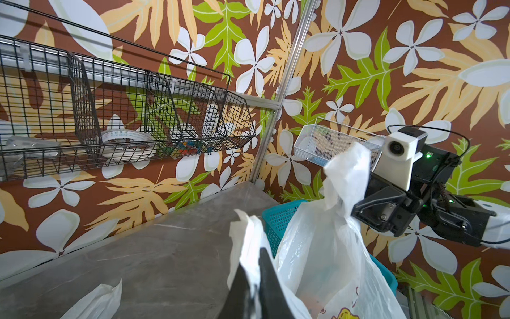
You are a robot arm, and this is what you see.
Prompt: What distance along the pointing axis separates the jaws from the plastic bag located at (98, 306)? Answer in inches.
Response: 2.9

Prompt: Compared with the jaws, is the plastic bag located at (98, 306) on the left or the right?
Response: left

Prompt: Vertically, in the tool's frame, how far is it from the tool tip's line to the plastic bag located at (98, 306)? Answer in inches. Positive means up.
Response: -7.8

